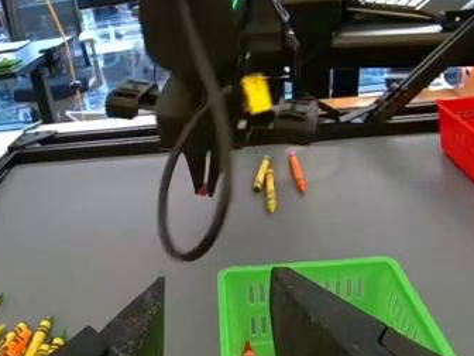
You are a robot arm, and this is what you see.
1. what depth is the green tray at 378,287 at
~30.2 centimeters
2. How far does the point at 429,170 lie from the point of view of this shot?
~53.4 centimeters
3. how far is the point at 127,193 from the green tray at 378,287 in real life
~32.0 centimeters
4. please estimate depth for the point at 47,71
~215.3 centimeters
